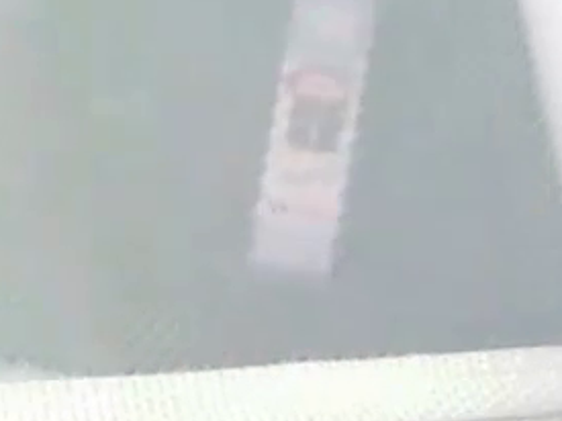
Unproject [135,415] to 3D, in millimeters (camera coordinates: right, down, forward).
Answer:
(-19, 27, 119)

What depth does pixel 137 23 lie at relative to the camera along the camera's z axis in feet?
0.606

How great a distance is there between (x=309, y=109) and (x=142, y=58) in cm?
3.4

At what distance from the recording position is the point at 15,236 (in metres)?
0.162

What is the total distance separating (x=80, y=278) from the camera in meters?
0.161

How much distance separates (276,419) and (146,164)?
67 mm

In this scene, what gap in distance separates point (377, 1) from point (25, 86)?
74mm

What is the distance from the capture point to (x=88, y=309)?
0.160 meters

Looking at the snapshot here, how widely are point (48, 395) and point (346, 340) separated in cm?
6.1

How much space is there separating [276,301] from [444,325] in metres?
0.030

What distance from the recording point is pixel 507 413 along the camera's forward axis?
0.438 feet

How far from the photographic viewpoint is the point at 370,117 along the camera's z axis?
182mm

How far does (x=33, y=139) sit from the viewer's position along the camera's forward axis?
0.170 m

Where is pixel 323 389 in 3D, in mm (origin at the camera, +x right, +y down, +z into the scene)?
(6, 24, 124)

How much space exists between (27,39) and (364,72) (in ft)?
0.215

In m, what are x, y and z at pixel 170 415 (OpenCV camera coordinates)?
(-0.015, 0.027, 0.120)

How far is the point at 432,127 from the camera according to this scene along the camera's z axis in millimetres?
181

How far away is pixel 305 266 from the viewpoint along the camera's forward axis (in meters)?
0.168
